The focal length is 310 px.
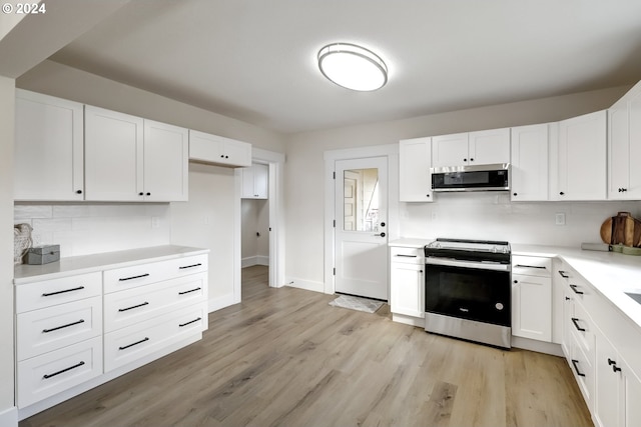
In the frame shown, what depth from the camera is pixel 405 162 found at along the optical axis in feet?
12.0

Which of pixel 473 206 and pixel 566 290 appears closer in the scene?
pixel 566 290

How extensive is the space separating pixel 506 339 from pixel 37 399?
363 centimetres

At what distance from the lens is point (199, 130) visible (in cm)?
363

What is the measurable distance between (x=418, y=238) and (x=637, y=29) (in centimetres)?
257

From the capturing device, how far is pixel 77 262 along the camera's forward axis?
91.0 inches

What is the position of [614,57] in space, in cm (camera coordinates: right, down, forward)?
(225, -120, 233)

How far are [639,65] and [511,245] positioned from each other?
1792mm

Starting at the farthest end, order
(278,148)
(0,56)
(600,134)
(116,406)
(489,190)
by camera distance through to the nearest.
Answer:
(278,148), (489,190), (600,134), (116,406), (0,56)

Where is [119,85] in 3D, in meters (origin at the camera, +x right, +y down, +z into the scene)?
(-1.89, -1.20, 2.87)

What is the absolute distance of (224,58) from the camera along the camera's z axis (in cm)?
241

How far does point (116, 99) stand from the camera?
284 cm

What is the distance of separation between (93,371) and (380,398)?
80.6 inches

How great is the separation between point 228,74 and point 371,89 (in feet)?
4.14

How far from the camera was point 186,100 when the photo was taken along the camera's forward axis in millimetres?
3357

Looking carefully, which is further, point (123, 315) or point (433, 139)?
point (433, 139)

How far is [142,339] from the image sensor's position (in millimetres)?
2475

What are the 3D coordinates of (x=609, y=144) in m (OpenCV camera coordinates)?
(2.36, -0.56, 2.49)

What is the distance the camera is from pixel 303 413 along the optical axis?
199 cm

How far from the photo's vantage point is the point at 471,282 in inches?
118

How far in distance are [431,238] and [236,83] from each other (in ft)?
9.27

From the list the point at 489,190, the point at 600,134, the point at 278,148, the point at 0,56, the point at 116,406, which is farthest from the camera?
the point at 278,148

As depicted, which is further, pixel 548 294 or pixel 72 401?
pixel 548 294
